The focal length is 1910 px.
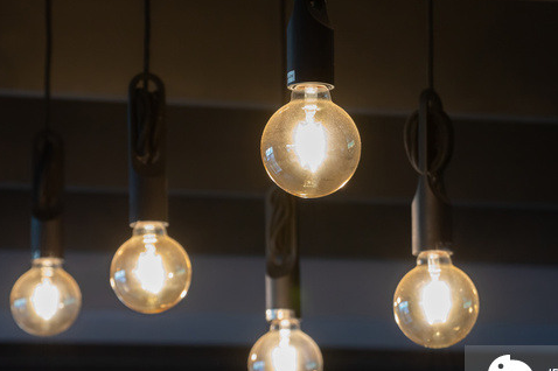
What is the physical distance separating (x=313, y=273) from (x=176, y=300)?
16.4 ft

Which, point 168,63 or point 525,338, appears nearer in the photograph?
point 168,63

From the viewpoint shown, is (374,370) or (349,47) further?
(374,370)

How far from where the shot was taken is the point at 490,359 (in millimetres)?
11993

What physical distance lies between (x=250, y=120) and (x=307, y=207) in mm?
1428

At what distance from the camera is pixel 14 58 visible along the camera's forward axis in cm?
521

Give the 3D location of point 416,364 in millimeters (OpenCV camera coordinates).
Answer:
(847, 1106, 11798)

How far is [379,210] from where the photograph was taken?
321 inches

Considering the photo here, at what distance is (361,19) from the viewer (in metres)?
5.34

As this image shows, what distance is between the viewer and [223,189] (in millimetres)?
6696

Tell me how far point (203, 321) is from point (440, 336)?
5617 mm

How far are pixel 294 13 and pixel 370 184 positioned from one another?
4.34 metres

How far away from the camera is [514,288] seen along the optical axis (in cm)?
876

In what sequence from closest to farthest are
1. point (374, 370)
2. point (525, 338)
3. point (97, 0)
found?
point (97, 0)
point (525, 338)
point (374, 370)

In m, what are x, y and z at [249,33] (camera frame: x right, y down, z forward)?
(-0.08, -0.42, 5.34)

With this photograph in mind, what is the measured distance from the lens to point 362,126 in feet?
21.2

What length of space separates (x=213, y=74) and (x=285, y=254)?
1.22m

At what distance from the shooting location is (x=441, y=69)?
17.9 feet

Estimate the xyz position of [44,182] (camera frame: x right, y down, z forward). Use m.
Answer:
(-0.50, -0.01, 4.12)

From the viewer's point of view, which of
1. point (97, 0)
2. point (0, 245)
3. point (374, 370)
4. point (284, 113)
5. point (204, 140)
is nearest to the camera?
point (284, 113)

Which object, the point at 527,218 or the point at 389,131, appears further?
the point at 527,218

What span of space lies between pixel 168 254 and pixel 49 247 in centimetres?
60

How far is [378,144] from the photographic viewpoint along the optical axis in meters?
6.66
